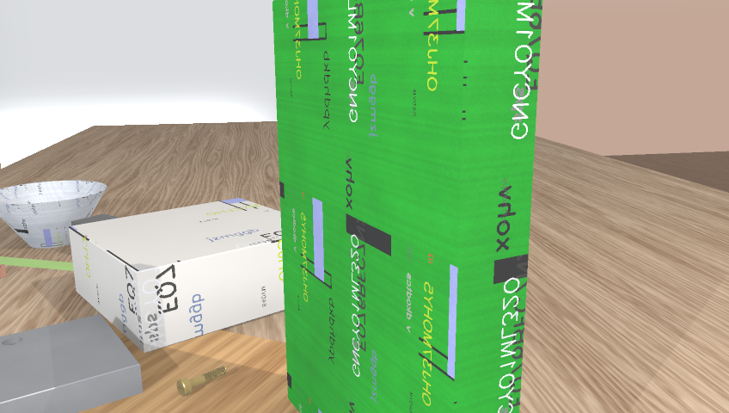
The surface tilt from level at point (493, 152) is 90 degrees.
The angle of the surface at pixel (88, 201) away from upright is 33 degrees.
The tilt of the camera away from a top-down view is 76 degrees.
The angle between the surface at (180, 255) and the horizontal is 0 degrees.
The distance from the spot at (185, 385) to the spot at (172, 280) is 8.0 centimeters.
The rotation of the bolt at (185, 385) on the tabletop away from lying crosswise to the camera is 46 degrees.
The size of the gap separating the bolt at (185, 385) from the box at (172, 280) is 5.8 centimeters.
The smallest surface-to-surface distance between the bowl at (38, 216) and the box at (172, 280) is 11.0 centimeters.
